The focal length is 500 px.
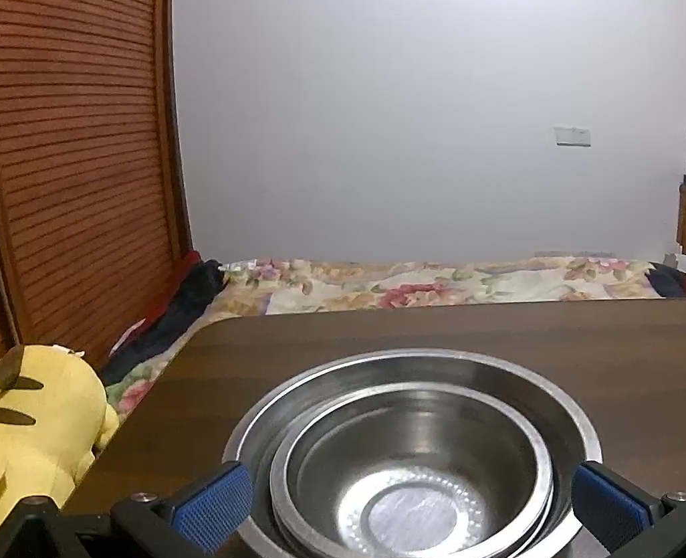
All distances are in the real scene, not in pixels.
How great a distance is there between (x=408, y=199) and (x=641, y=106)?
124.4 cm

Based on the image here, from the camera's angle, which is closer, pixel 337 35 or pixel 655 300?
pixel 655 300

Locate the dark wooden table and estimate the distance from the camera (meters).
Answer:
(678, 368), 0.375 meters

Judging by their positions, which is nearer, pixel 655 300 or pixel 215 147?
pixel 655 300

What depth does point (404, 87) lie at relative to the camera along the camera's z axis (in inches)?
84.99

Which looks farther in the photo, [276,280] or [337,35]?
[337,35]

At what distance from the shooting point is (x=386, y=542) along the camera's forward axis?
21.8 cm

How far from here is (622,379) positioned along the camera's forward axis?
1.223 feet

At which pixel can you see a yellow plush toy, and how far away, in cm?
[9, 422], 58.6 cm

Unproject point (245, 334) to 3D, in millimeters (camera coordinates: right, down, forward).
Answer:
(-110, 60, 547)

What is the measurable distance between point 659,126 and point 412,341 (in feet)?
7.347

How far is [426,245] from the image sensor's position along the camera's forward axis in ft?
7.717

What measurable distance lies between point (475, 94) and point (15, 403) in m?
2.118

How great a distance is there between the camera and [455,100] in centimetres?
214.0

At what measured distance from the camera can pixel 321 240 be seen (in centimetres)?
242.6

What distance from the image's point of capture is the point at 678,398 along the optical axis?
1.086 feet

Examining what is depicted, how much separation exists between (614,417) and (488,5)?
2.207 metres

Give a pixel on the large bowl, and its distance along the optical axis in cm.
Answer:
(410, 365), 28.3 cm

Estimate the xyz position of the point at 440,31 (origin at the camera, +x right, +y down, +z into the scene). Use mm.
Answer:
(404, -1157, 2054)

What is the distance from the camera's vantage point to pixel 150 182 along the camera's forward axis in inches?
51.97

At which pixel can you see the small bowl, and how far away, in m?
[410,462], 0.255 m
